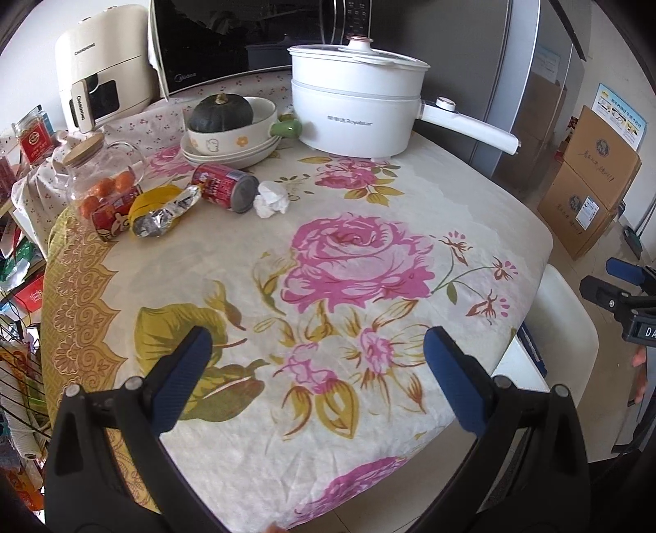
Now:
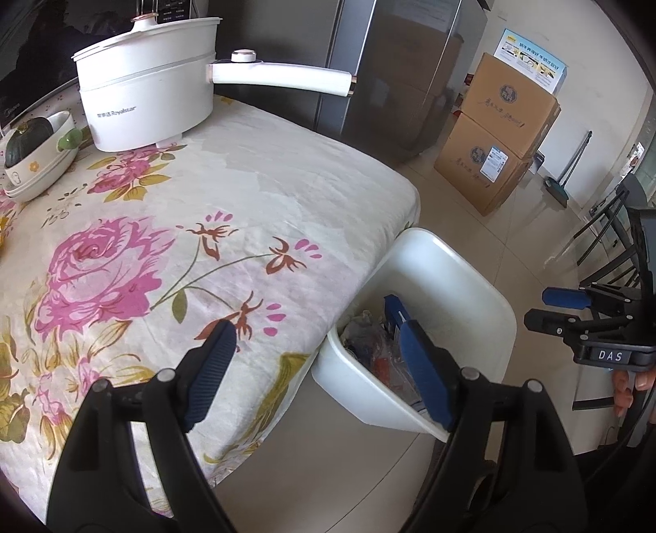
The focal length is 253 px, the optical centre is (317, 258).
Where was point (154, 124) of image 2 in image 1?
[378, 143]
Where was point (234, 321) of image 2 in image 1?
[485, 306]
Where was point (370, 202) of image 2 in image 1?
[532, 241]
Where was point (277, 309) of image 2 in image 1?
[505, 302]
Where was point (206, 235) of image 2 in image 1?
[454, 247]
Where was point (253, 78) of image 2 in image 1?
[452, 125]
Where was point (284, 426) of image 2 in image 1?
hidden
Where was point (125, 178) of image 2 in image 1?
[356, 181]
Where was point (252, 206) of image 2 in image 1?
[474, 232]
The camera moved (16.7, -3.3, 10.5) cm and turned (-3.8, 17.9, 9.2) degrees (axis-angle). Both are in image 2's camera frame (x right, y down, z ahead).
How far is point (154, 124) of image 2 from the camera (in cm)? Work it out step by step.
Same point in image 1: (378, 143)
Lens distortion: too large to triangulate
Depth by eye ≈ 24.4 cm
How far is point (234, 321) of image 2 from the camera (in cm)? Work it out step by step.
Same point in image 1: (485, 306)
Lens distortion: too large to triangulate
Depth by eye ≈ 16.6 cm
